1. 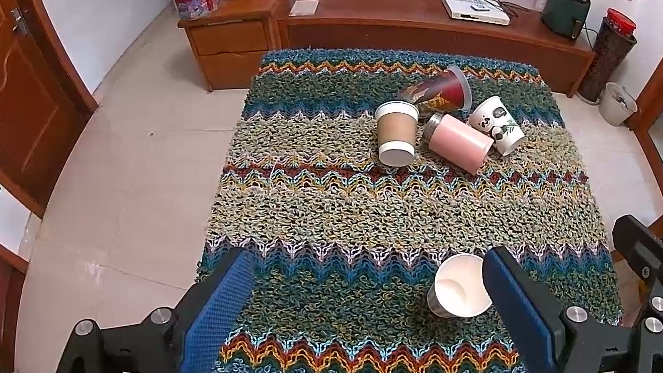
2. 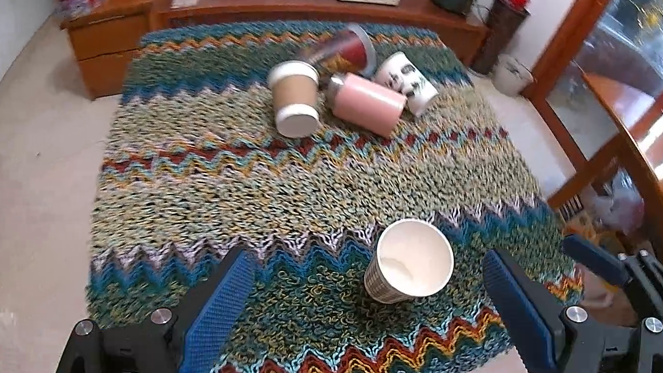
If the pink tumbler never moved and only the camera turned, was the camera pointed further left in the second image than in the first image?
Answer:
no
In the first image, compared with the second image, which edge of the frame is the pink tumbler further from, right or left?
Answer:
left
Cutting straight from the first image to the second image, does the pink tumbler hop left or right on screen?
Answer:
left
